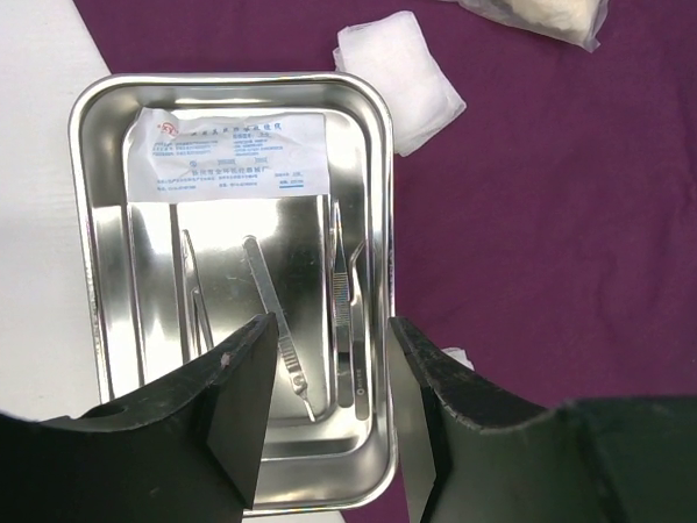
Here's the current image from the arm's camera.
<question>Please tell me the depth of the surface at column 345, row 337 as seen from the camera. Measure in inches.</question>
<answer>The camera is 11.3 inches from the surface at column 345, row 337.</answer>
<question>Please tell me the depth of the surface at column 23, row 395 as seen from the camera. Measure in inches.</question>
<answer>The camera is 10.8 inches from the surface at column 23, row 395.</answer>
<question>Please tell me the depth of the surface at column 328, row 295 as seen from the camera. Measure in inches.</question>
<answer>The camera is 11.3 inches from the surface at column 328, row 295.</answer>
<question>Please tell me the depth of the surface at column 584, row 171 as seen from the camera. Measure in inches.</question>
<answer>The camera is 11.5 inches from the surface at column 584, row 171.</answer>
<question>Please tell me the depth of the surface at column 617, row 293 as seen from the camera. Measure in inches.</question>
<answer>The camera is 12.0 inches from the surface at column 617, row 293.</answer>
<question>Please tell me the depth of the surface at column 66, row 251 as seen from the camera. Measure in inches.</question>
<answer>The camera is 10.6 inches from the surface at column 66, row 251.</answer>
